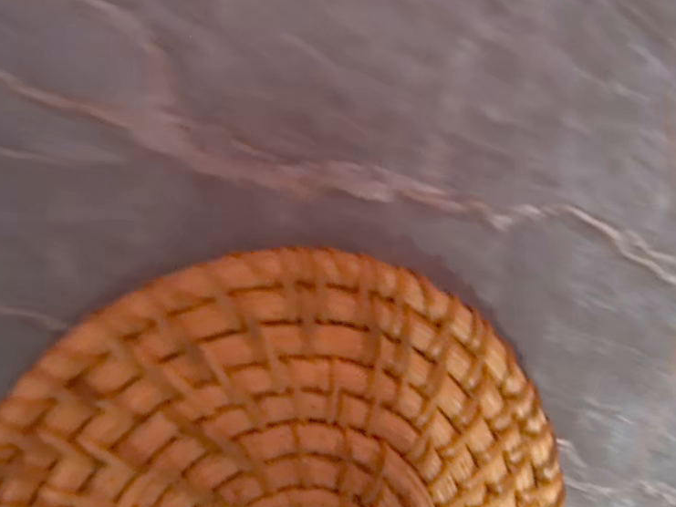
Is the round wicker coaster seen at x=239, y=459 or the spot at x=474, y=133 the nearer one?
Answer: The round wicker coaster seen at x=239, y=459.
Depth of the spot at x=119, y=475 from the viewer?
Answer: 83 mm.
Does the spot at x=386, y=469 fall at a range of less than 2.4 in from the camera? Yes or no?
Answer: No.
